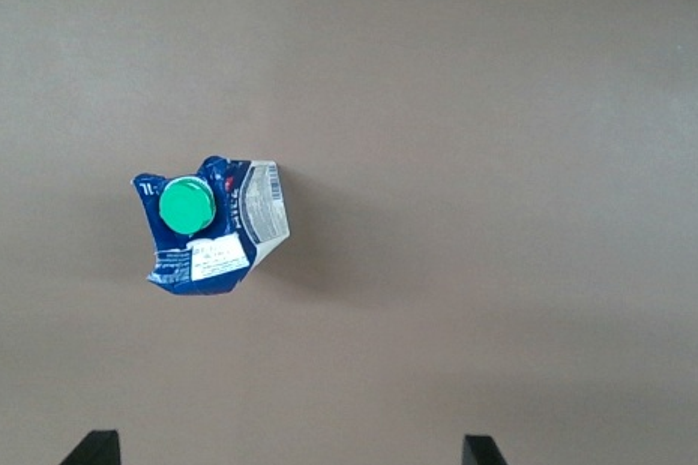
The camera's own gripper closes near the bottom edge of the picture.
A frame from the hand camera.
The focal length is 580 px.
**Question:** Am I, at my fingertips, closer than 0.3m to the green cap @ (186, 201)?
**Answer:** yes

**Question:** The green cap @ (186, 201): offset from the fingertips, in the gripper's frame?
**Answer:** left 0.074m, up 0.060m, forward 0.184m

